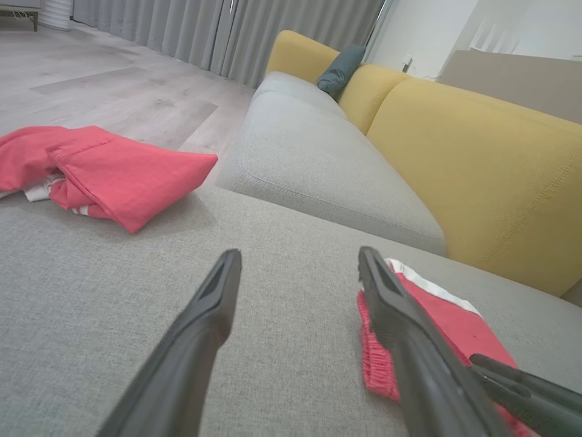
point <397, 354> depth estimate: 2.9 inches
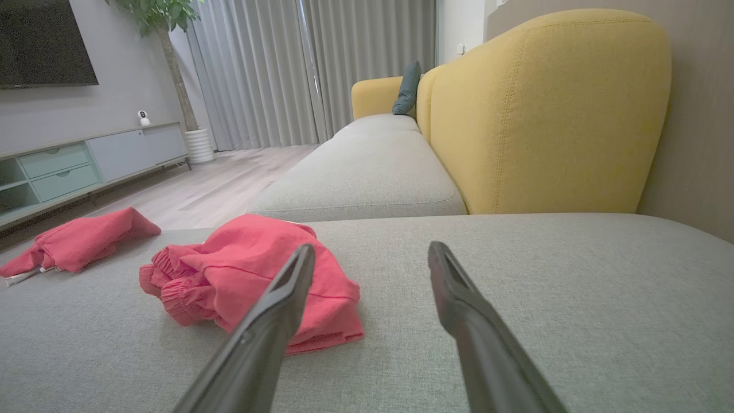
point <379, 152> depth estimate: 39.7 inches
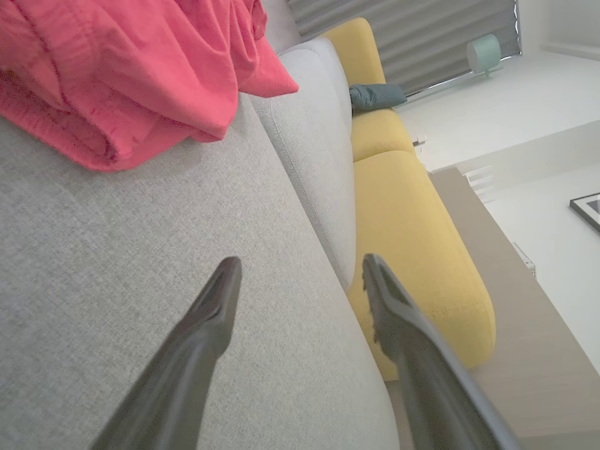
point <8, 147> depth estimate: 4.9 inches
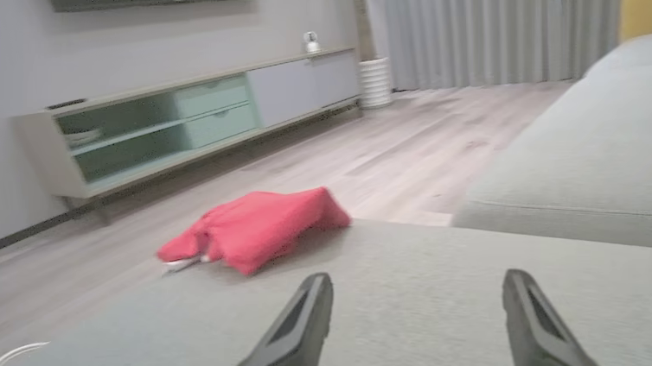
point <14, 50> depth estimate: 83.8 inches
